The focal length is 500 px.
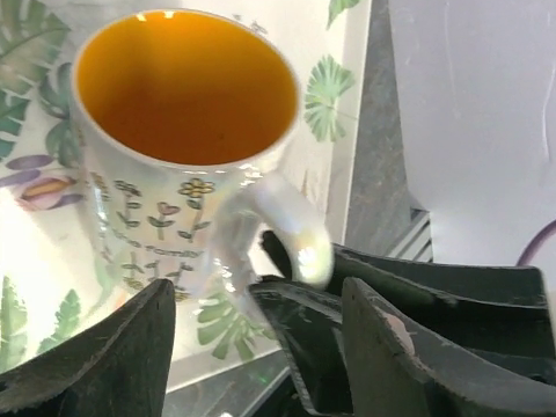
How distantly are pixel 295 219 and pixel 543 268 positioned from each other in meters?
0.506

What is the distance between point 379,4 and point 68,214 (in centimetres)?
36.1

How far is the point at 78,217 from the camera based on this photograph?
0.272 m

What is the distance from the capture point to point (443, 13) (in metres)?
0.506

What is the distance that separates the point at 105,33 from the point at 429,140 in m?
0.460

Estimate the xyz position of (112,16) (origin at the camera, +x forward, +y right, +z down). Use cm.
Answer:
(27.0, -8.9, -10.3)

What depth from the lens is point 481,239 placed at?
24.24 inches

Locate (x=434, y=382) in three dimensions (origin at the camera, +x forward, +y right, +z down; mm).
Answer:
(74, 23, 26)

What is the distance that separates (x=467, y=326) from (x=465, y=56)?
381 millimetres

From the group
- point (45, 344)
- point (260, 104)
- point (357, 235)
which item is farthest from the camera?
point (357, 235)

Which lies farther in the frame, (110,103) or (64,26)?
(64,26)

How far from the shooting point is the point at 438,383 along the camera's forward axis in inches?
2.91

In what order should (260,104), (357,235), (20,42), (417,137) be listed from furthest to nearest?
(417,137), (357,235), (20,42), (260,104)

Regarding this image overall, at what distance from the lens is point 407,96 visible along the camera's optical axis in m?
0.571

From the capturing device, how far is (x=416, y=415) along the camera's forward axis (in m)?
0.078

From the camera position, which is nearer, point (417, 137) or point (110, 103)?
point (110, 103)

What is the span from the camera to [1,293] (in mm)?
247

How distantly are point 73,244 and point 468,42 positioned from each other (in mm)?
423

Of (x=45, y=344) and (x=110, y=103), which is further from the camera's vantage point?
(x=45, y=344)

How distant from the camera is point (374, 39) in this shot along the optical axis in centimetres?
48.6

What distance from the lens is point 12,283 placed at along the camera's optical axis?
0.250m

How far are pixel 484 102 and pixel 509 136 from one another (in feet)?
0.143

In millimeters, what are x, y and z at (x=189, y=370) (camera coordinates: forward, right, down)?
(351, -63, 115)
